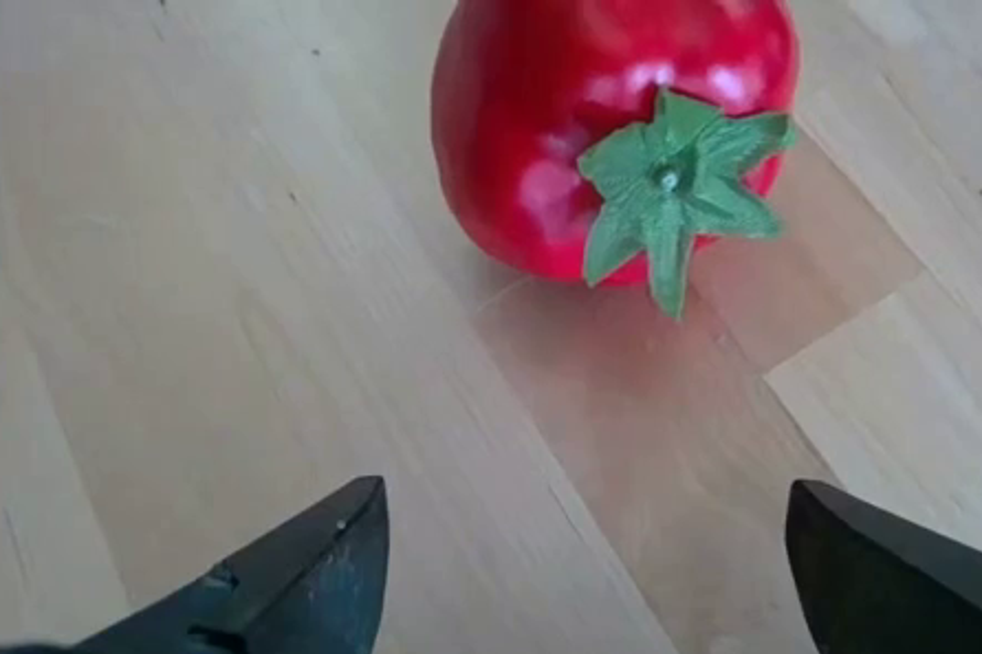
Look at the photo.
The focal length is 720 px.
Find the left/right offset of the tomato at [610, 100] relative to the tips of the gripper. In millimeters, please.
Right: 3 mm.

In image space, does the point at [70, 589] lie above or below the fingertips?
Below.

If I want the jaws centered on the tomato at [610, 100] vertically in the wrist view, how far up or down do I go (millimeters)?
Up: 60 mm.

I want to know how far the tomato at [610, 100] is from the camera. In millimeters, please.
Approximately 121 mm.

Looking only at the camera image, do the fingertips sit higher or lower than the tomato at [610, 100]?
Lower.

